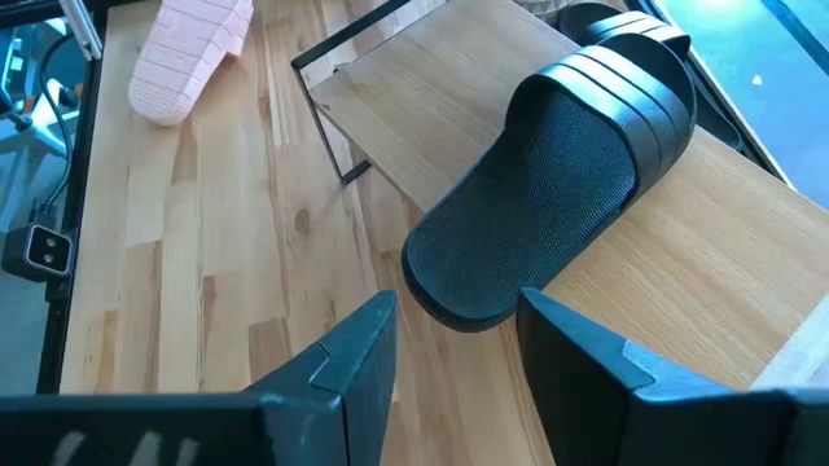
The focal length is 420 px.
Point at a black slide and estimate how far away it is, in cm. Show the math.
Pixel: (591, 143)
Edges: (503, 132), (598, 233)
Size in pixels = √((598 − 503)² + (233 − 132)²) = 139 px
Real size ≈ 8.2 cm
Distance = focal length × real size ÷ size in pixels = 420 × 8.2 ÷ 139 = 24.8 cm
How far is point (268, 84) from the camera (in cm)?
55.2
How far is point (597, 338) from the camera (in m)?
0.08
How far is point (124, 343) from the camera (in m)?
0.41
